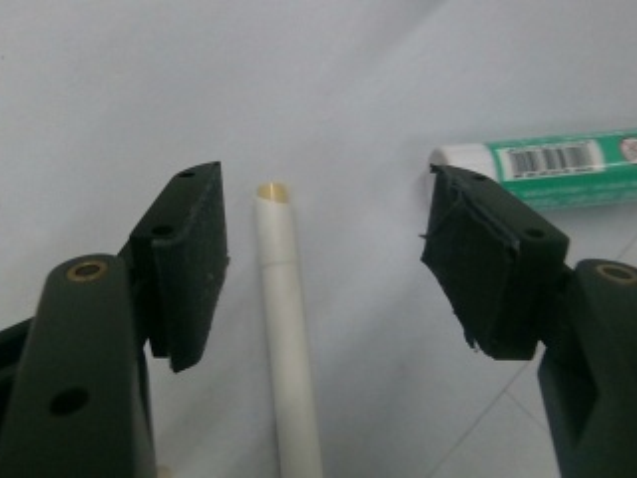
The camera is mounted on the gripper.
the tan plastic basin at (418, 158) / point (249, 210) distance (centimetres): not in view
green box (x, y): green box not visible
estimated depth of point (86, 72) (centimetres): 16.0
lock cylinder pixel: not in this picture
